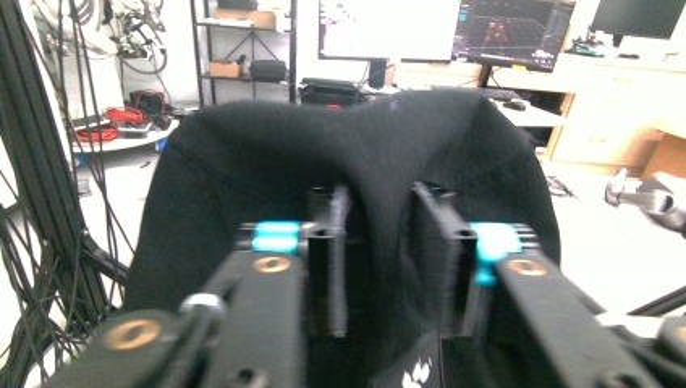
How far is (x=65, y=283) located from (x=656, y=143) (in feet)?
11.866

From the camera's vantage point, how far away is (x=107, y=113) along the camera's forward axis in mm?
2260

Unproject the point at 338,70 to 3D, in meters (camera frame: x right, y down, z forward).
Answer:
(-0.022, -1.002, 2.856)

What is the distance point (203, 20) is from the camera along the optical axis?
2.689 meters

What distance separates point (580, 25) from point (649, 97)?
716 millimetres

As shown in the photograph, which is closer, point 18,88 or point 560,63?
point 18,88

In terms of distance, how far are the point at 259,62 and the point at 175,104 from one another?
0.793 meters

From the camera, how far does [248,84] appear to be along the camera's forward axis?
9.573 ft

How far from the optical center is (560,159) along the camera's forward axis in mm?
2702

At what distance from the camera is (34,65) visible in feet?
2.578

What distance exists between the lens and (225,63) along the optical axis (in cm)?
274.4

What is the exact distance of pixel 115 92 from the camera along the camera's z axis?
8.042 ft

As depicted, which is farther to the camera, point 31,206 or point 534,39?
point 534,39

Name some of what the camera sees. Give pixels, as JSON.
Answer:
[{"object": "crown", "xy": [356, 146]}]

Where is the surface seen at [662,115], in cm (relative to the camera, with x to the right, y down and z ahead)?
(233.1, -56.3, 252.6)

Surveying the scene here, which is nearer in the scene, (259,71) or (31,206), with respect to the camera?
(31,206)

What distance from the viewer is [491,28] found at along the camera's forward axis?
1.617 m

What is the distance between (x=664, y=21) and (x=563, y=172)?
1269 mm
